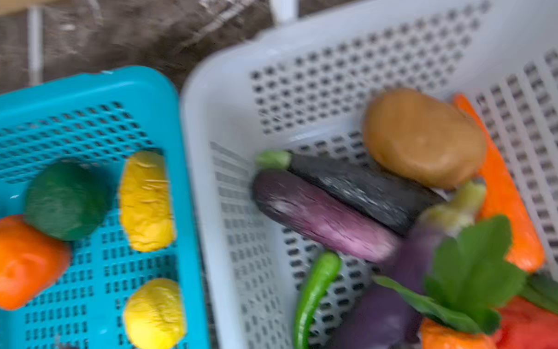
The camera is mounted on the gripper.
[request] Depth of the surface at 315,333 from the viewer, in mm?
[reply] Approx. 274 millimeters.
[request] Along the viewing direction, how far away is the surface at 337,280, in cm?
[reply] Approx. 28.1 centimeters.
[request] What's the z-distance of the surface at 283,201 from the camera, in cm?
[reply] Approx. 24.0 centimeters.
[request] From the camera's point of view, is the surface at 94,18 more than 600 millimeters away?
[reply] No.
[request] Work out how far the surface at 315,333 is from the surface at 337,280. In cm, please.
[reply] Approx. 4.7 centimeters.
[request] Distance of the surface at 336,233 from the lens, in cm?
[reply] Approx. 24.8 centimeters.
